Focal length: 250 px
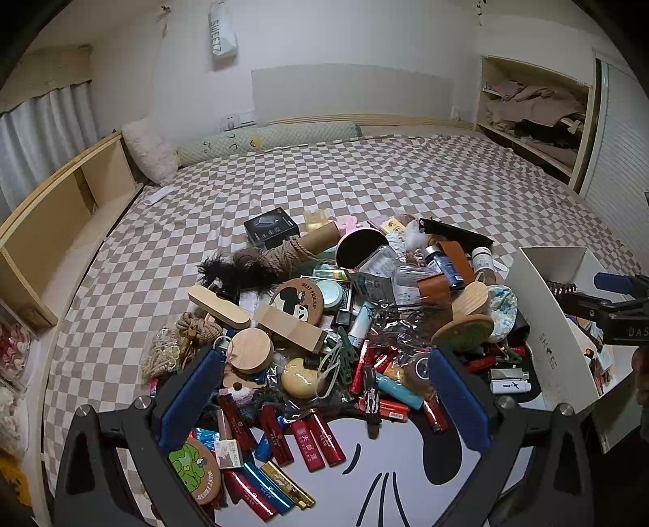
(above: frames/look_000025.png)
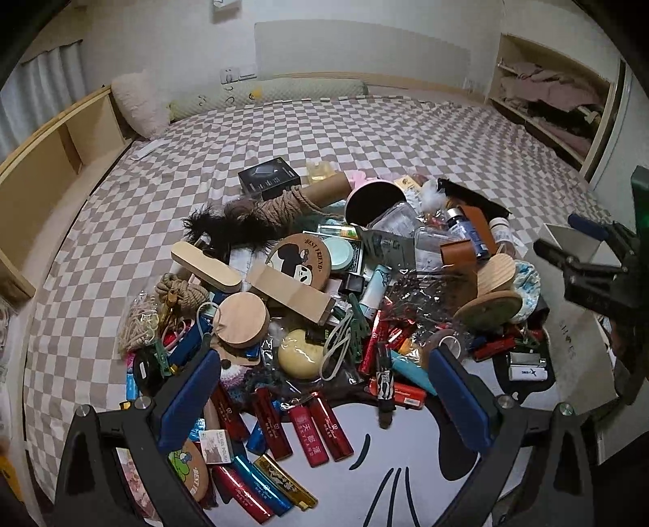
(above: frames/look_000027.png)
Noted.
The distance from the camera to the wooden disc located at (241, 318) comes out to 0.275 m.
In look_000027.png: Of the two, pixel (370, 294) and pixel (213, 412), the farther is pixel (370, 294).
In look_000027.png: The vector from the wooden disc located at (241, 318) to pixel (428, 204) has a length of 0.332 m.
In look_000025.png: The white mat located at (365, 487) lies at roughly 0.218 m from the camera.
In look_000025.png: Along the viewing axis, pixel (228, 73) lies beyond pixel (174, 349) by 0.489 m.
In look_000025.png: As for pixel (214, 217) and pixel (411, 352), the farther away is pixel (214, 217).
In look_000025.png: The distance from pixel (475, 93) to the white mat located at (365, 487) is 1.933 m.
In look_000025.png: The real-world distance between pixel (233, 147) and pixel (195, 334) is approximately 0.974 m.
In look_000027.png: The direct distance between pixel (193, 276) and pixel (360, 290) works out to 0.233 m.
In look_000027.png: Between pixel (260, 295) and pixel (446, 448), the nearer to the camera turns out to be pixel (446, 448).
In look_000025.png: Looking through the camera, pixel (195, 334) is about 0.329 m away.
